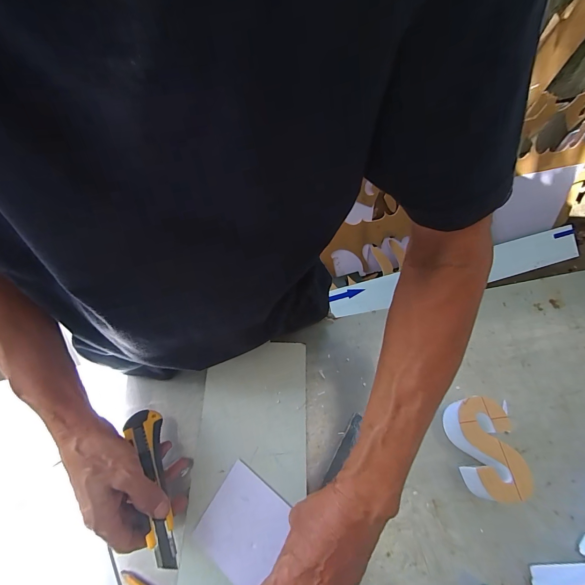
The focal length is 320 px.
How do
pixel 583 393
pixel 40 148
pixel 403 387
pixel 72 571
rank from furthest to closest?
pixel 583 393
pixel 72 571
pixel 403 387
pixel 40 148

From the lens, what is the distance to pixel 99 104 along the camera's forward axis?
154 mm

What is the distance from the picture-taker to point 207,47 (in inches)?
5.70

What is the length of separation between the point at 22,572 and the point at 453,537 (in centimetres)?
48.9

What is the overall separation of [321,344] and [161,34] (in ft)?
1.297

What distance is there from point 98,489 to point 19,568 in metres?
0.190

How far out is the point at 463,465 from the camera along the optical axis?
397 mm

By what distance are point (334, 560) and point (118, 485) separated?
206mm

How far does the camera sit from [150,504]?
31.6 centimetres

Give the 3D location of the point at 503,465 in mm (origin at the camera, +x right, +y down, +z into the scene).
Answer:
(243, 199, 363)

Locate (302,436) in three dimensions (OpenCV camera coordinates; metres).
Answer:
(0.012, 0.187, 0.410)

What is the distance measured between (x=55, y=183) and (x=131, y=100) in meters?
0.069

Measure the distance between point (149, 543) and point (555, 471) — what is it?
48.0cm

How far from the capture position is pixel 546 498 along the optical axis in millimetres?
383

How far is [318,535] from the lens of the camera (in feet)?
0.886

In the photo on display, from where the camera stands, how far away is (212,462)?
0.391 metres

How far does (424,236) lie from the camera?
0.263 meters

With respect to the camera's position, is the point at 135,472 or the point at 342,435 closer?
the point at 135,472

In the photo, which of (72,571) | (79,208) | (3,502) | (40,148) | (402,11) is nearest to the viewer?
(402,11)

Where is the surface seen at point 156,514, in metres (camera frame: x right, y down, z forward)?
(-0.139, 0.225, 0.321)

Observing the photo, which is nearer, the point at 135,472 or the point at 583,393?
the point at 135,472

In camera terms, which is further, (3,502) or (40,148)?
(3,502)

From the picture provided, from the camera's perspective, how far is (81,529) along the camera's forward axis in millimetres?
369
